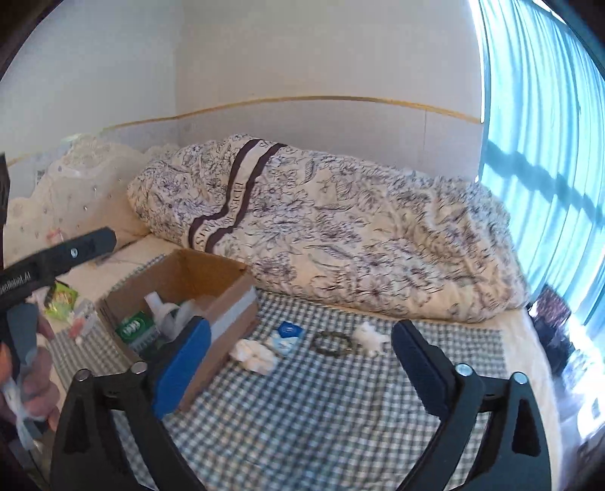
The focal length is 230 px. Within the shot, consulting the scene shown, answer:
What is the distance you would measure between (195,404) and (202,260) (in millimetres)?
311

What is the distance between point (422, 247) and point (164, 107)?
1915 mm

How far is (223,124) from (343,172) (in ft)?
3.41

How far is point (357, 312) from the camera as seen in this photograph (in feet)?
1.77

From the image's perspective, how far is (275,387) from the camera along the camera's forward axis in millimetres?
366

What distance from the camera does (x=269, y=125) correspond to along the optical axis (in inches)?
49.01

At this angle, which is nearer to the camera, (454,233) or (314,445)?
(314,445)

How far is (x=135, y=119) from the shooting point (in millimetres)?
1119

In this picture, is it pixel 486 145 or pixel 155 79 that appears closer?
pixel 486 145

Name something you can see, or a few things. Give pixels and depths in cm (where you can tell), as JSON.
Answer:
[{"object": "green carton", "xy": [132, 328], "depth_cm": 35.6}, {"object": "white tape roll", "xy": [168, 315], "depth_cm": 41.2}, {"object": "checked cloth", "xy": [321, 415], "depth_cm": 31.8}, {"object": "green snack bag", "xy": [62, 300]}]

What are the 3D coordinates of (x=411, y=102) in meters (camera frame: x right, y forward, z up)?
(0.559, 0.913, 0.775)

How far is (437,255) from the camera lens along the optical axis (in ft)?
1.77

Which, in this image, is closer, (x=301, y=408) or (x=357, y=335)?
(x=301, y=408)

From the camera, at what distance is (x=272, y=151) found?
91.7 centimetres

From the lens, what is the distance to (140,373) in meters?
0.07

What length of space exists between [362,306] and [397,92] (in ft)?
3.56

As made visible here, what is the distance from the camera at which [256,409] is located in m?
0.32

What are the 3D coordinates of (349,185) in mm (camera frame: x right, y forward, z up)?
(165, 770, 235)
